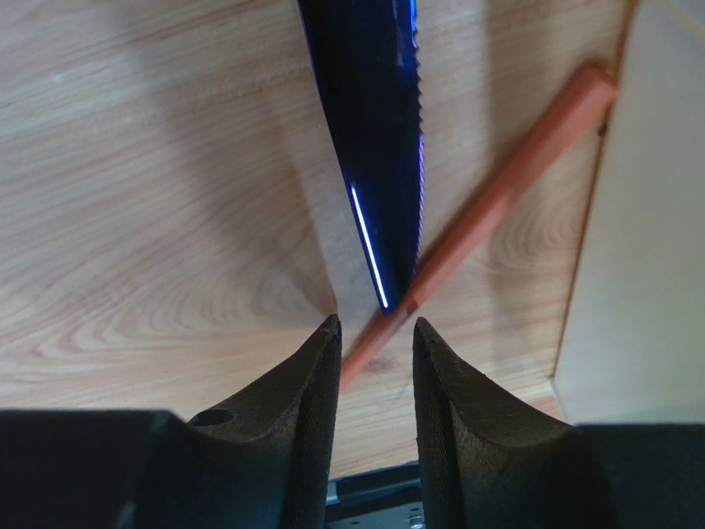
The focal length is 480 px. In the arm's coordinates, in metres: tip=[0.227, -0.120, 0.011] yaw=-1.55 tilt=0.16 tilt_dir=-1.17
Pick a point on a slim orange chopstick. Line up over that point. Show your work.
Slim orange chopstick: at (576, 109)
Spot straight below the gripper: (373, 313)
Offset right in the picture ≈ 0.043 m
Offset up in the picture ≈ 0.071 m
Picture right, in the arm's axes = (cos(yaw), sin(yaw)) = (cos(-1.55), sin(-1.55)) = (0.021, -1.000)
Picture up, in the arm's axes = (-sin(yaw), cos(yaw)) = (1.000, 0.021)
Move = offset right × picture right + offset up × picture up = 0.043 × (0.021, -1.000) + 0.071 × (1.000, 0.021) = (0.072, -0.042) m
New position = tip + move = (0.227, -0.120) + (0.072, -0.042) = (0.299, -0.162) m
Distance to move = √(0.072² + (-0.042)²) = 0.083 m
Lined up already (within 0.02 m)? 0.083 ≥ 0.02, so no
